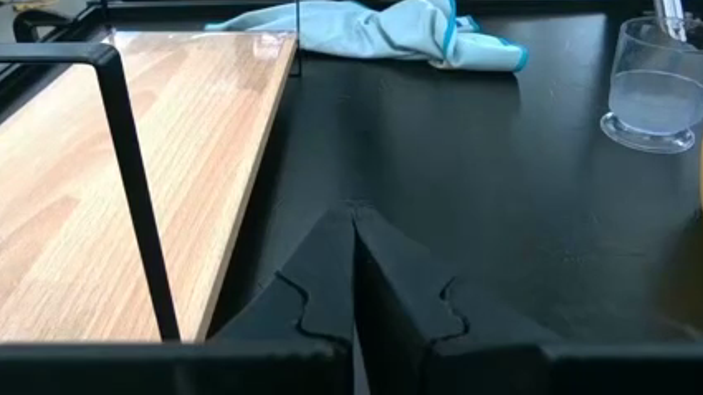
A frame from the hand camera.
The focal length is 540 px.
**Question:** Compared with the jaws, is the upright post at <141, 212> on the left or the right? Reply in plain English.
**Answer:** The upright post at <141, 212> is positioned to the gripper's left.

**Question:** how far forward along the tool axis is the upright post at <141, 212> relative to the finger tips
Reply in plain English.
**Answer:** The along-axis distance from the fingertips to the upright post at <141, 212> works out to 42 mm.

